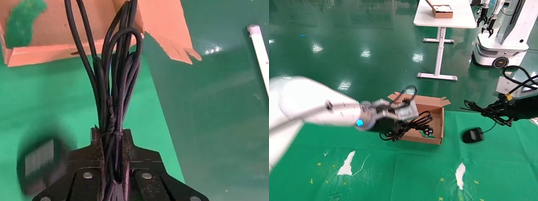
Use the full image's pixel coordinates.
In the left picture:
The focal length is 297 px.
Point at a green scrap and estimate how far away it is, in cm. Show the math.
Position in the image: (22, 15)
Opposite edges: (9, 13), (33, 24)
Size in pixels = sqrt((33 - 9)^2 + (24 - 13)^2) = 26 px
True size: about 3.2 cm
Depth = focal length * true size / size in pixels = 297 * 3.2 / 26 = 36.6 cm
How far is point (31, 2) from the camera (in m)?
0.379
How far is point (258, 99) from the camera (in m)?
1.189
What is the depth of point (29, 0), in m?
0.379
